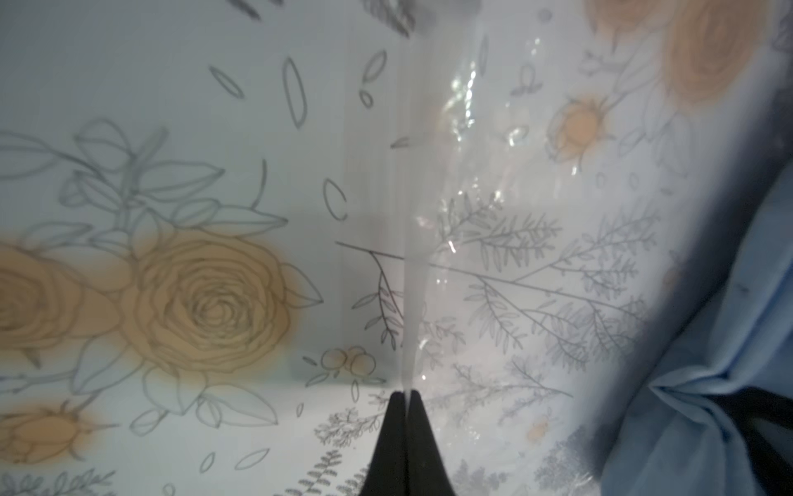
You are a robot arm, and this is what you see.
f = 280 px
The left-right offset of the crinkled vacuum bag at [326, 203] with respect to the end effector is 2.0 centimetres to the left.
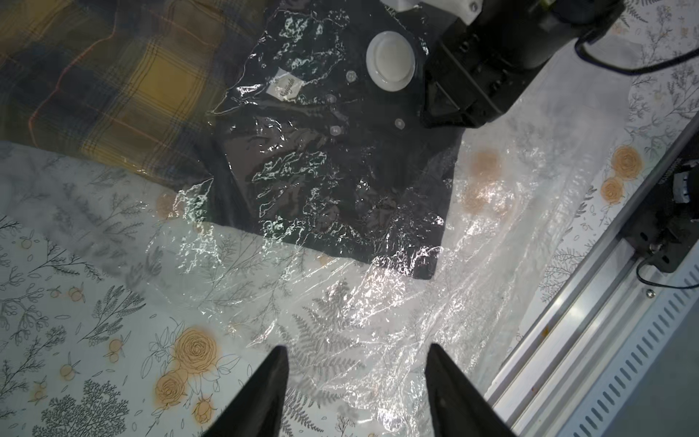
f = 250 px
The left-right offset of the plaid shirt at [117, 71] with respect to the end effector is 20.8 centimetres to the left.
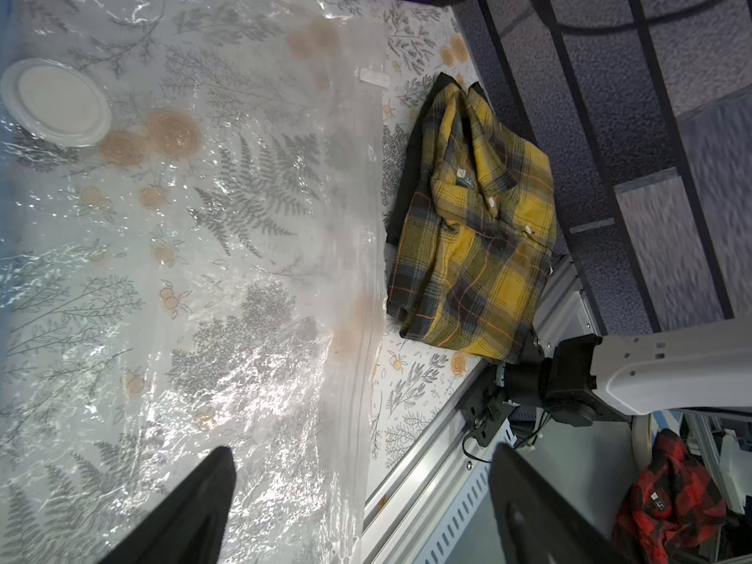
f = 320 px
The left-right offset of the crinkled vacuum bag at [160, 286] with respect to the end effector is 15.7 centimetres to the left.
